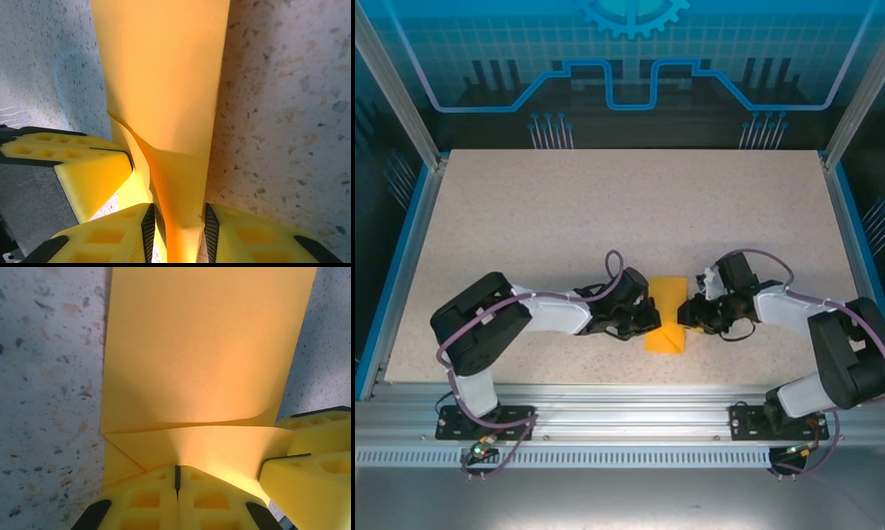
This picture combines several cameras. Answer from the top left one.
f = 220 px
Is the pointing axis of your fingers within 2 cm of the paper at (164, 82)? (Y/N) N
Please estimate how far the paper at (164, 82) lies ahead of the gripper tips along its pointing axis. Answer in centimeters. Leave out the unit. 2.5
